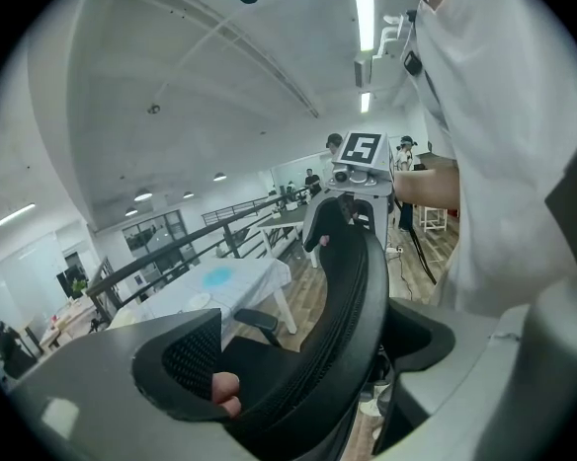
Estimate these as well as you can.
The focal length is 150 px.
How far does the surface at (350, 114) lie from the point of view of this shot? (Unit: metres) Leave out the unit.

3.959

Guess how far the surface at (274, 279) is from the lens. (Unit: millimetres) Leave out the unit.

973

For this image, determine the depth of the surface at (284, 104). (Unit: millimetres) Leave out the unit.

3428

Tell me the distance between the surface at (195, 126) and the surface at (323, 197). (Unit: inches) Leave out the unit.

182.9

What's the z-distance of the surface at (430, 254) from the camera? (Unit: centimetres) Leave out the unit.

150.1

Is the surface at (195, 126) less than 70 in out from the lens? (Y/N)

N

